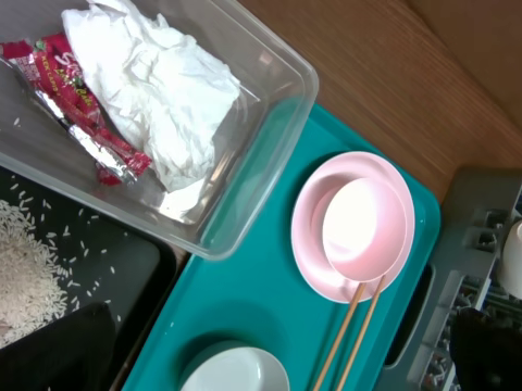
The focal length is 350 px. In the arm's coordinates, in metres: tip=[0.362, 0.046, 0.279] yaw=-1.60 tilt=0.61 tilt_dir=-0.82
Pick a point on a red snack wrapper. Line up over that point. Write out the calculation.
Red snack wrapper: pixel (41, 60)
Spot straight below the gripper: (162, 226)
Error right in the picture ≈ -0.088 m
Error up in the picture ≈ 0.129 m
Picture right, in the arm's axes = (cos(yaw), sin(yaw)) = (cos(-1.60), sin(-1.60)) = (-0.029, -1.000)
Picture up, in the arm's axes = (-sin(yaw), cos(yaw)) = (1.000, -0.029)
Move = error right * picture right + error up * picture up = -0.088 * (-0.029, -1.000) + 0.129 * (1.000, -0.029) = (0.132, 0.084) m
Goal = tip + move = (0.362, 0.046) + (0.132, 0.084) = (0.494, 0.130) m
Distance to move = sqrt(0.132^2 + 0.084^2) = 0.156 m
Lined up to begin with (within 0.02 m)? 0.156 >= 0.02, so no
